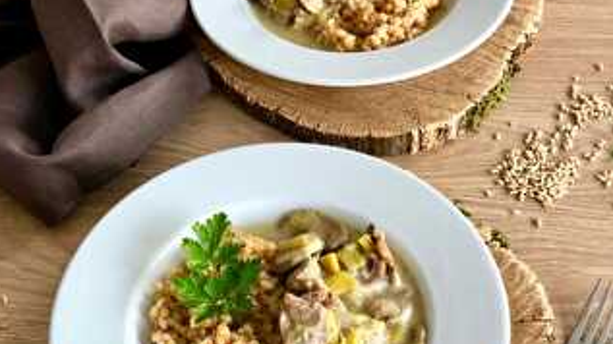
the parsley sprig garnish located at (215, 271) real width (m): 0.048
camera-to-parsley sprig garnish located at (215, 271) distance (m): 0.896
